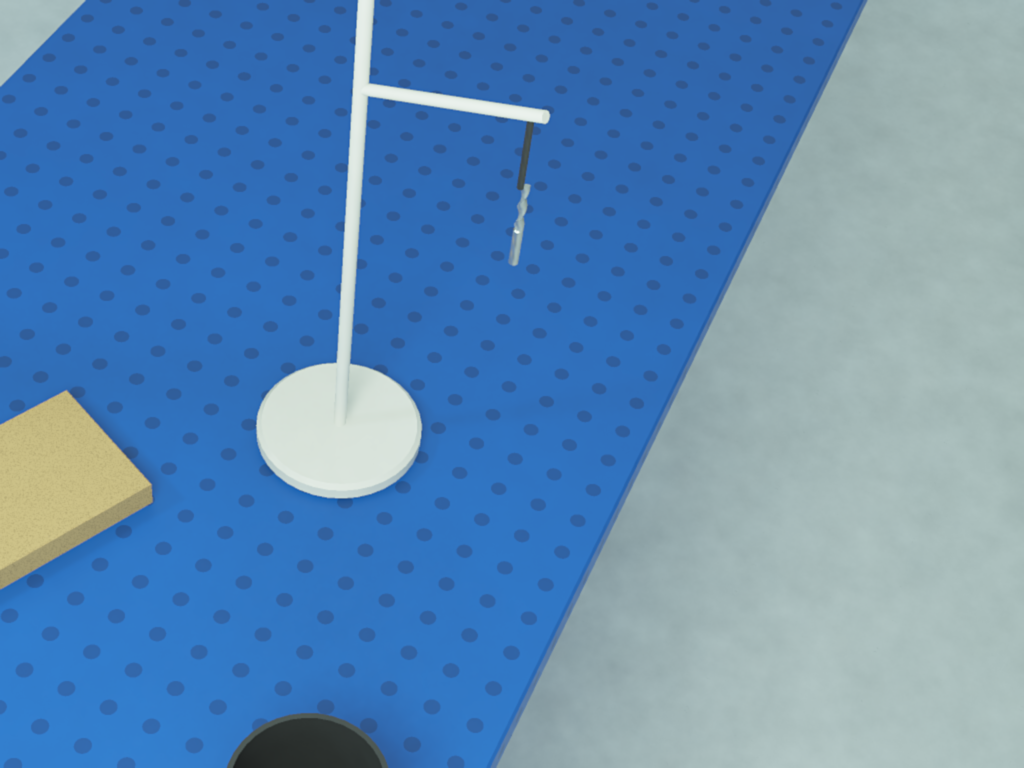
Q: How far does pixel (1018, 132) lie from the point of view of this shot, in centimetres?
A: 247.5 centimetres
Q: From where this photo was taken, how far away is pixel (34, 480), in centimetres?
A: 113.6 centimetres
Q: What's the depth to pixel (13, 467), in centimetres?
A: 114.0 centimetres
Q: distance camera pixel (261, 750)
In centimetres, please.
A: 97.0 centimetres
